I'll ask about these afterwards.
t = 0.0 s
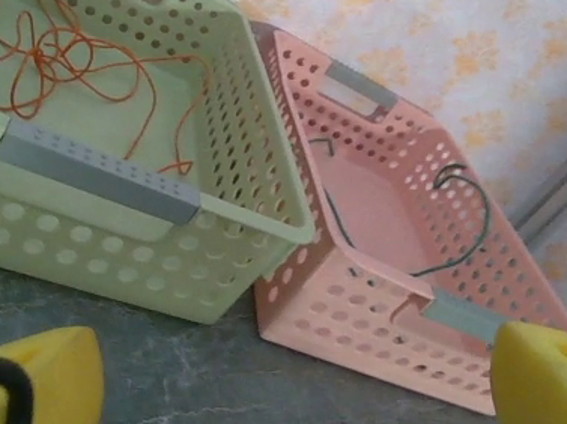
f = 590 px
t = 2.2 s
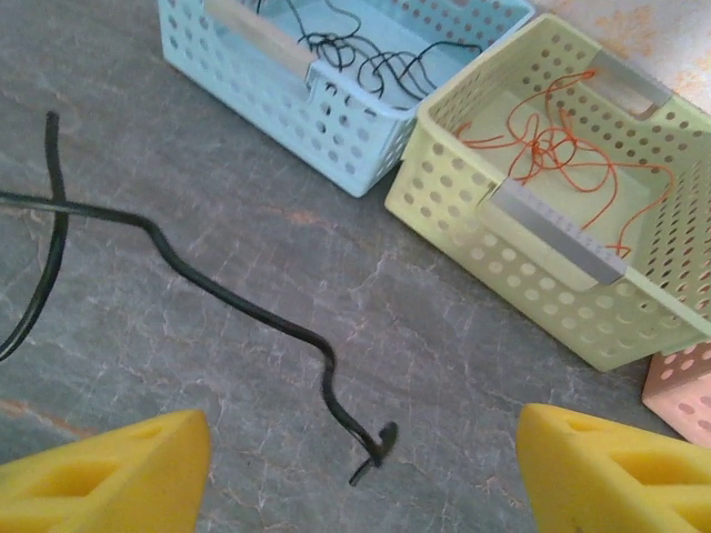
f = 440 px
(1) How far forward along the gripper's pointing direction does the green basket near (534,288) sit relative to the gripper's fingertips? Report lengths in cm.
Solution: 17 centimetres.
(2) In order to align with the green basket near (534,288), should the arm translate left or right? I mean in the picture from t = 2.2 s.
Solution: Right.
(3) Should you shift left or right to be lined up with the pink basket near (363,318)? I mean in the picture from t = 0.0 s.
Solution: Right.
